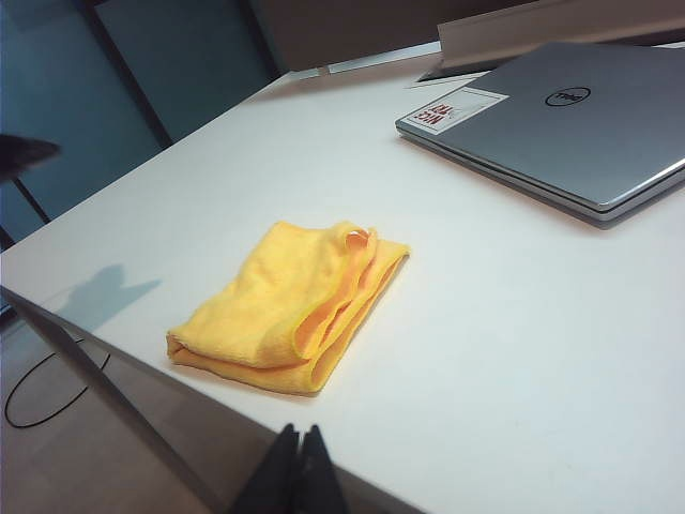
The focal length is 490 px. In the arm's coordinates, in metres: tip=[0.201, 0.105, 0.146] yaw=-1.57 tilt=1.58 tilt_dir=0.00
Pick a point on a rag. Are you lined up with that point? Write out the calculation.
Rag: at (289, 303)
Spot straight below the gripper: below the picture
Error right in the picture ≈ -0.079 m
Error up in the picture ≈ 0.220 m
Picture right, in the arm's axes = (cos(yaw), sin(yaw)) = (cos(-1.57), sin(-1.57)) = (0.001, -1.000)
Picture up, in the arm's axes = (-sin(yaw), cos(yaw)) = (1.000, 0.001)
Move = error right · picture right + error up · picture up = -0.079 · (0.001, -1.000) + 0.220 · (1.000, 0.001) = (0.220, 0.079) m
Goal = tip + move = (0.201, 0.105) + (0.220, 0.079) = (0.421, 0.184) m
Distance to move = √(0.220² + 0.079²) = 0.234 m
Lined up (within 0.02 m)? 0.234 ≥ 0.02, so no
